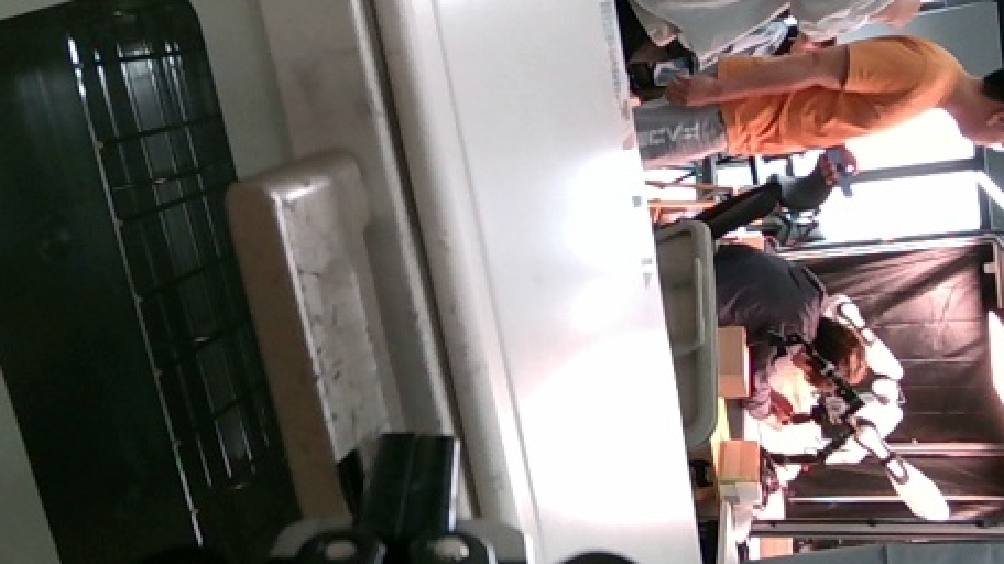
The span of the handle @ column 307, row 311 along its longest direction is 5 cm.
